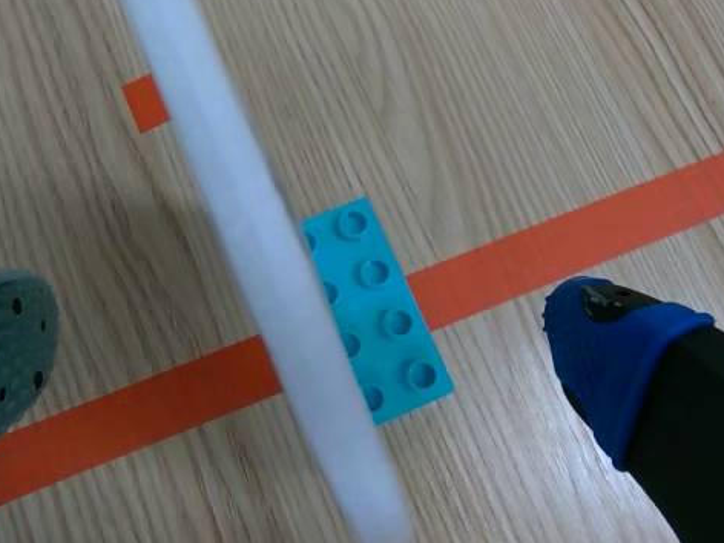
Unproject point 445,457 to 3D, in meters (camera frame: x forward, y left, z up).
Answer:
(0.188, -0.026, -0.059)

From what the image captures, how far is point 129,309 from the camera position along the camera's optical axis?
0.646 ft

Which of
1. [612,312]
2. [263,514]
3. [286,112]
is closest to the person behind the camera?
[612,312]

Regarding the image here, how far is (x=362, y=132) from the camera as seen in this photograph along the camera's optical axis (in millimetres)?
210

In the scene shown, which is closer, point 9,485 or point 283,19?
point 9,485

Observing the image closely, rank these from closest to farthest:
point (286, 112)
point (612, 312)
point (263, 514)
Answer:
point (612, 312), point (263, 514), point (286, 112)

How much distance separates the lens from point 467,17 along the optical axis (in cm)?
22.0

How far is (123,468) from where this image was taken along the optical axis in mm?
187

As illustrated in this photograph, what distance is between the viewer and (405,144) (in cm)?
21.0

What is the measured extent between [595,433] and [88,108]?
0.196m

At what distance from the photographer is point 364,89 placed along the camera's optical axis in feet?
0.701

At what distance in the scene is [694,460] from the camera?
0.079 metres

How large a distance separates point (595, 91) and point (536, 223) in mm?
55

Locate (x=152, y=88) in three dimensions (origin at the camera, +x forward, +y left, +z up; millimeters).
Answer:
(213, 74, 65)

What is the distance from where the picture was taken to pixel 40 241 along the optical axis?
0.201 meters

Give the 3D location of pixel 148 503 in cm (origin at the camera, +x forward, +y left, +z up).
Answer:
(18.4, 6.7, -7.3)

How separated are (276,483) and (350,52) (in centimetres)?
15.0

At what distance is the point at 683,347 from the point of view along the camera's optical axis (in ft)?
0.264

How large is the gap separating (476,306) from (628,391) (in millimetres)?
109

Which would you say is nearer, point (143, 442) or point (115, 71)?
point (143, 442)

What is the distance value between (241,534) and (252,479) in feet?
0.055

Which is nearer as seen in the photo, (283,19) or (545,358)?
(545,358)

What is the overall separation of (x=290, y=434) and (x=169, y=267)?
0.068 metres
